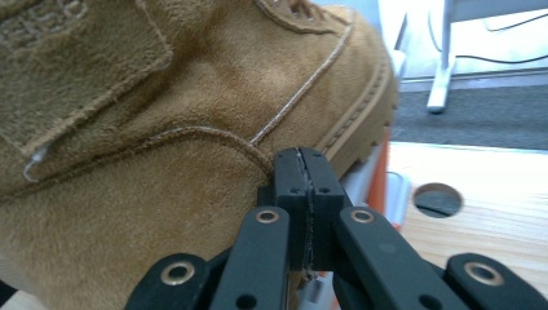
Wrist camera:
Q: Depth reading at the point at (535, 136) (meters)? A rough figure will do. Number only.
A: 1.04
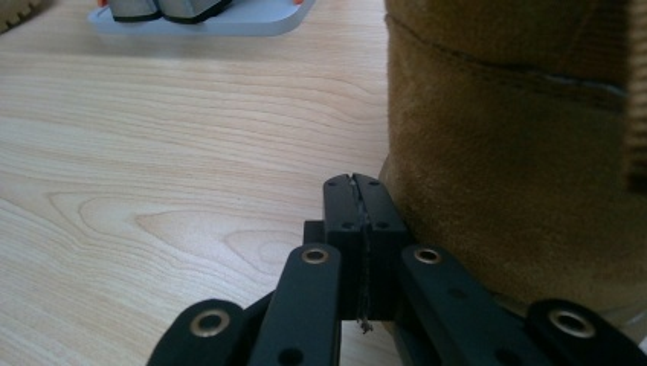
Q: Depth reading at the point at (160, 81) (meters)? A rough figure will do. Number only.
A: 0.27
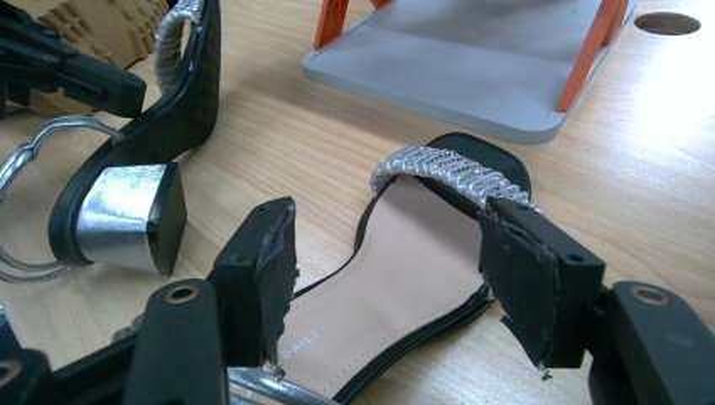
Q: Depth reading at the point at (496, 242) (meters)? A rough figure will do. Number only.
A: 0.09
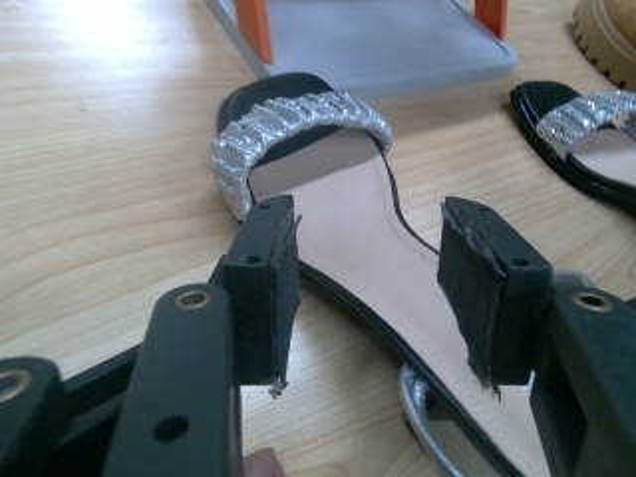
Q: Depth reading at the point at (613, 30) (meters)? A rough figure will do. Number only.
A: 0.40
